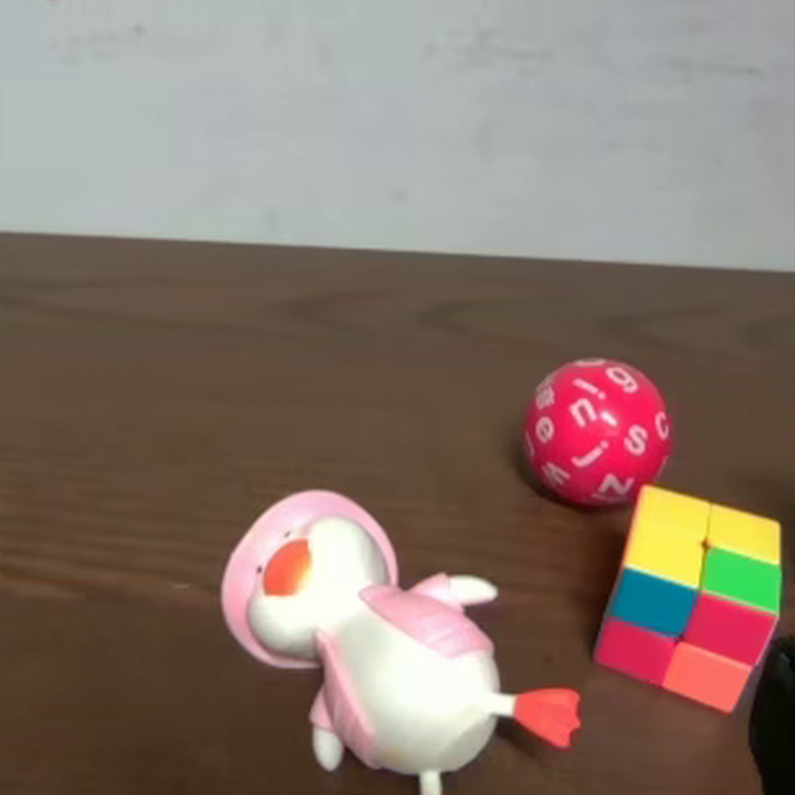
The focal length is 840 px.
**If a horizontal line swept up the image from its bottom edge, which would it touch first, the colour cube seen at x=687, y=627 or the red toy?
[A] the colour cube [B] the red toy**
[A] the colour cube

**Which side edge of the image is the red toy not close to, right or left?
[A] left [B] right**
[A] left

